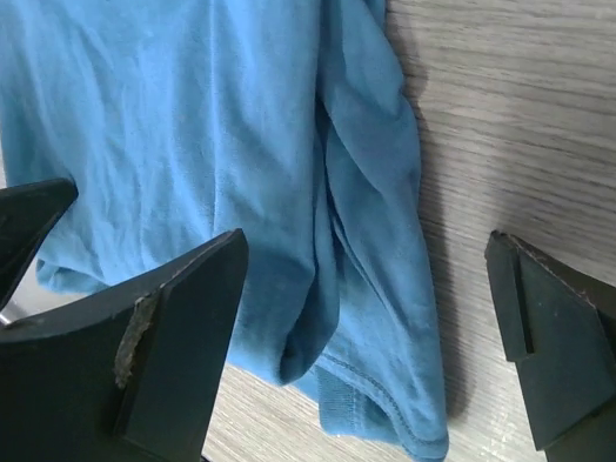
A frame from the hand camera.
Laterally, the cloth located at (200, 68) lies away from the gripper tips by 6 cm to the left.
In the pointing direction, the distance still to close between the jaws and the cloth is 6 cm.
